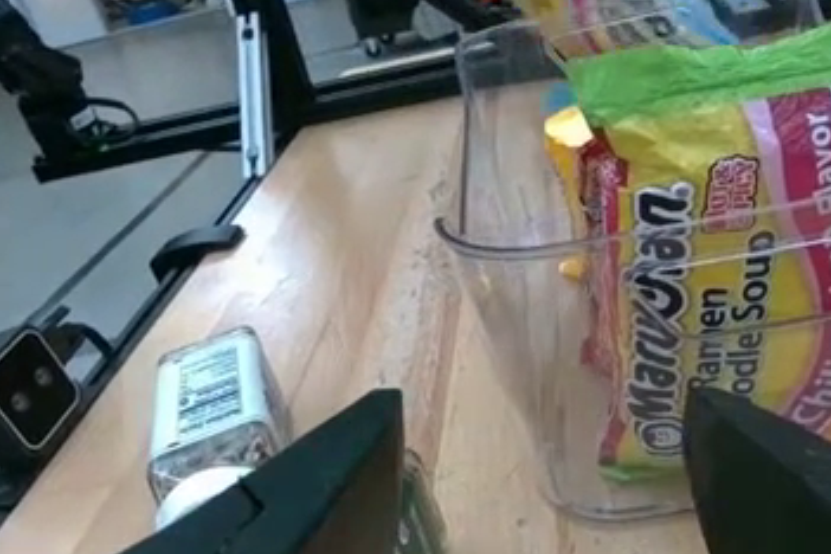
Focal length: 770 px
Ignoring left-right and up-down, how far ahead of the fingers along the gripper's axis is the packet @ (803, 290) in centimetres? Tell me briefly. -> Still 7.6 cm.
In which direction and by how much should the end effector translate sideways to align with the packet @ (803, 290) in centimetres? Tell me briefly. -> About 7.0 cm right, I think.
